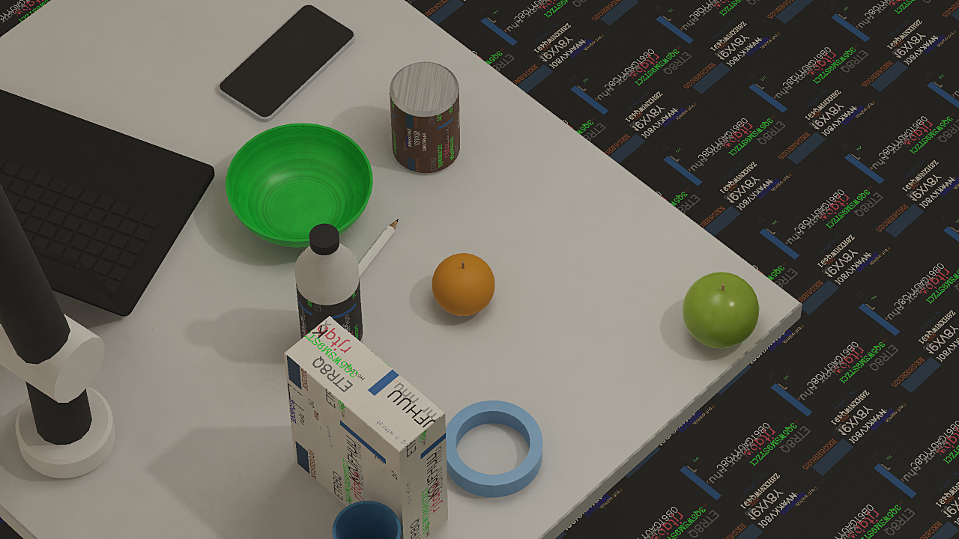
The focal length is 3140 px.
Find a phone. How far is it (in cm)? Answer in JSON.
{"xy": [286, 63], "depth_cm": 349.2}
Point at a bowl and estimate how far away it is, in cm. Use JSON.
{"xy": [298, 183], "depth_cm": 340.2}
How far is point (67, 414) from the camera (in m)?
3.135
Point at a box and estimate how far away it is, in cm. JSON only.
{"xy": [366, 429], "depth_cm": 300.1}
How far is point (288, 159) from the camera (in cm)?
340.4
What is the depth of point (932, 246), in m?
4.338
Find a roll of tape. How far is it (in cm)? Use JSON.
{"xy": [494, 416], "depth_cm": 322.0}
